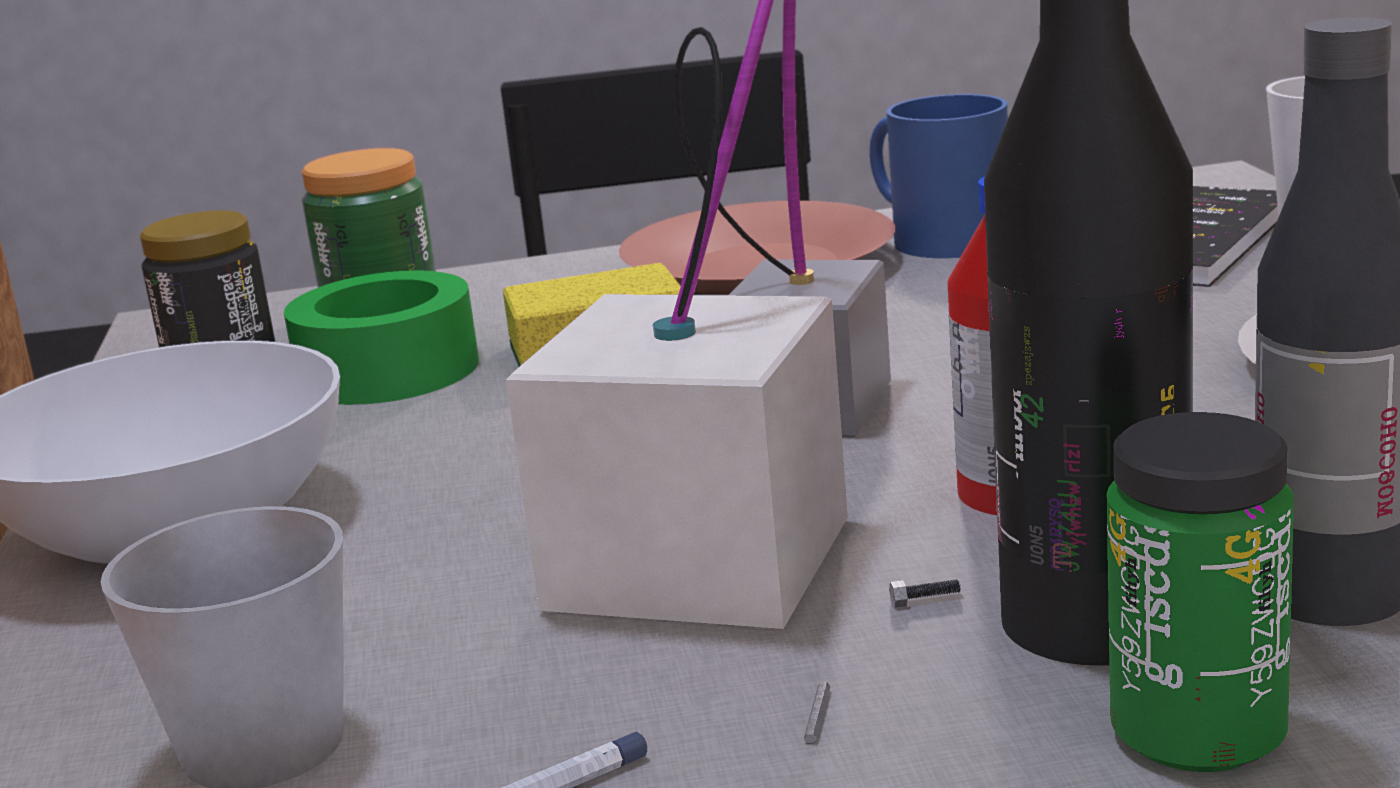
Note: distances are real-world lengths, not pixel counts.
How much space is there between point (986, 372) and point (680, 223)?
52.0 centimetres

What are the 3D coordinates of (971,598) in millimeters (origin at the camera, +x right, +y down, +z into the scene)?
(115, 87, 747)

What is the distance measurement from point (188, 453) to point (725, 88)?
62.72 inches

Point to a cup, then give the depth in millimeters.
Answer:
[244,656], 632 millimeters

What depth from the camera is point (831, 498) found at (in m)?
0.801

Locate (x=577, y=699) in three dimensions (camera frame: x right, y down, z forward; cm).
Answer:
(-4.9, 12.1, 70.0)

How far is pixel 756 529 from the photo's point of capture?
28.37 inches

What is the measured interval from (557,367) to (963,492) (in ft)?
0.713

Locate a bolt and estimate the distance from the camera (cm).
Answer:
(920, 590), 74.5 cm

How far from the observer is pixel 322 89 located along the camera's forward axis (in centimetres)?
438.1

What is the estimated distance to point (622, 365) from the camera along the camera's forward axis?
73.0cm

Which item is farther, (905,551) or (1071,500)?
(905,551)

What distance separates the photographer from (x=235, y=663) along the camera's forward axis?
2.076ft

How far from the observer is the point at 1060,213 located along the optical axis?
62.6 cm

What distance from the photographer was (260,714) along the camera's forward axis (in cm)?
64.6

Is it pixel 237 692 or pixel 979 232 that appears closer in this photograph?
pixel 237 692

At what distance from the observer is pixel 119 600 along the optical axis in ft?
2.079

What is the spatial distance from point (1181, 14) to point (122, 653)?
415.6 centimetres

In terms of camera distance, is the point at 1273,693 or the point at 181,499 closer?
the point at 1273,693
